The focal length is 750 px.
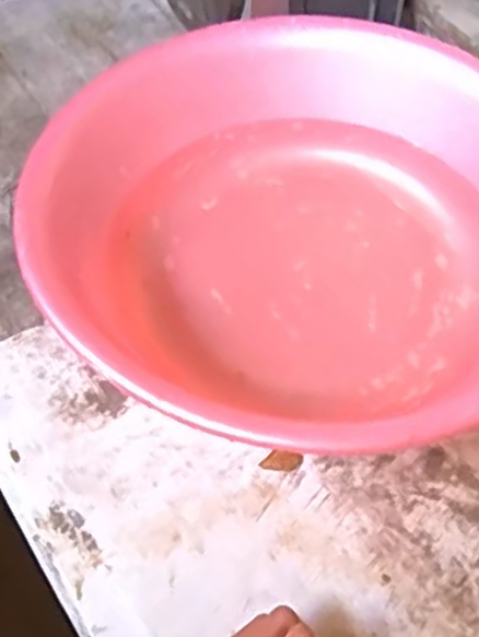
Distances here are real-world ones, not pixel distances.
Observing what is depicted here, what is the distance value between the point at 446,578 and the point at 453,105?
389mm

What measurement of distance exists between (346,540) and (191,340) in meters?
0.189

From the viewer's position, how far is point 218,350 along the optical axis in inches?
22.86

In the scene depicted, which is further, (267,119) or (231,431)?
(267,119)

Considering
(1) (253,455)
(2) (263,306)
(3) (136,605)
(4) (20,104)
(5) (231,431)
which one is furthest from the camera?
(4) (20,104)

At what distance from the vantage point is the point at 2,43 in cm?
84.7

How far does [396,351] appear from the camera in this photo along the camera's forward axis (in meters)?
0.582

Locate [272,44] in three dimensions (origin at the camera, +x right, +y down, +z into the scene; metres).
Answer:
(0.030, -0.241, 0.667)

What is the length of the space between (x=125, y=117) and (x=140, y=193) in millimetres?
66

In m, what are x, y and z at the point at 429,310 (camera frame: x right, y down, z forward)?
(0.154, -0.006, 0.601)

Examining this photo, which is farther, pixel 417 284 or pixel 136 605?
pixel 417 284

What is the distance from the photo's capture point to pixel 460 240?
25.21 inches

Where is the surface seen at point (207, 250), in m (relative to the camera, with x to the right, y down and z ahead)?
(-0.027, -0.057, 0.640)

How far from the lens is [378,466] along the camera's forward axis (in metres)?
0.545

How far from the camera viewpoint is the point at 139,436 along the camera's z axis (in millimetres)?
559

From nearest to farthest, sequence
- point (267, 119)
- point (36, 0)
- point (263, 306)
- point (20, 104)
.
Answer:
1. point (263, 306)
2. point (267, 119)
3. point (20, 104)
4. point (36, 0)

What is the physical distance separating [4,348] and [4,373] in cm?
2.4

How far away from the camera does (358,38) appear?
2.156 ft

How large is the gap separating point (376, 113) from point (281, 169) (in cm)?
10.0

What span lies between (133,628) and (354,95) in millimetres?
480

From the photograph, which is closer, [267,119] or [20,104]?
[267,119]

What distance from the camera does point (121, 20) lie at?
864mm

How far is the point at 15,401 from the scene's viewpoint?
58.4cm
